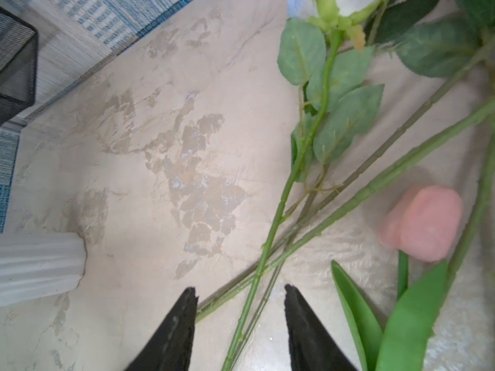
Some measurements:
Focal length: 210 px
**Question:** To tow the white vase closer to the centre of the photo, which side of it should the rope be tied to, left or right?
**Answer:** Right

**Question:** Suppose someone nudged the white vase farther from the gripper. In the camera's view, would it shift left or right?
**Answer:** Left

